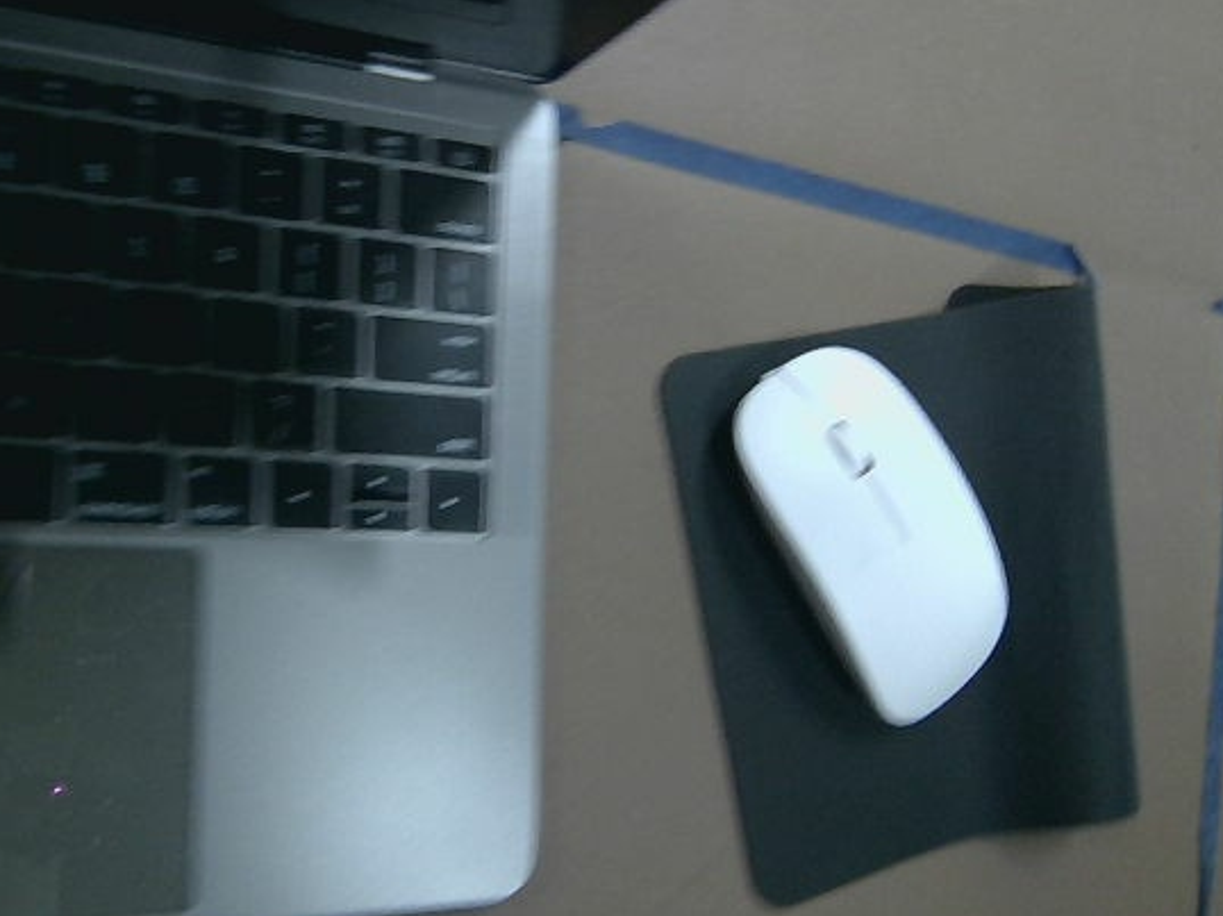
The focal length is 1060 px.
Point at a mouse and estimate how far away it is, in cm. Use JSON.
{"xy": [864, 498], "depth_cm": 29.7}
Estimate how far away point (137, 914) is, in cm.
24.3
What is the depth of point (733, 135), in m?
0.30
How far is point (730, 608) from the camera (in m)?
0.30
